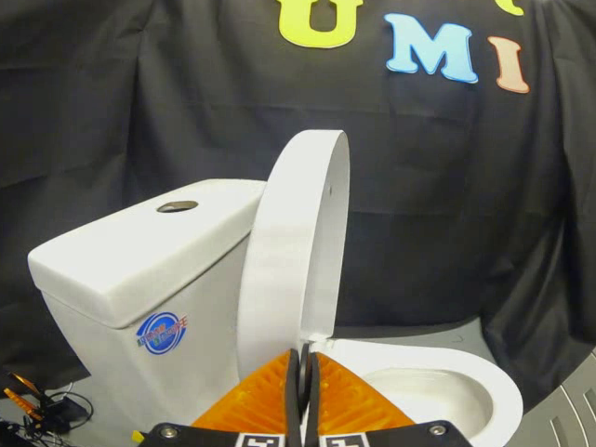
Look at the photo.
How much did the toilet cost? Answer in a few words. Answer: Can't tell from the photo.
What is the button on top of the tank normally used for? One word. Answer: Flushing
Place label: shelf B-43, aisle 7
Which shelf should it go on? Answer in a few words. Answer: Shelf B-43
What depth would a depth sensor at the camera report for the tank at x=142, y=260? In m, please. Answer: 0.185
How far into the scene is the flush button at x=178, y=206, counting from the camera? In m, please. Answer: 0.316
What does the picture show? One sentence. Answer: A gripper with orange fingers is in front of a white toilet with its lid raised, against a black cloth backdrop with colourful letters.
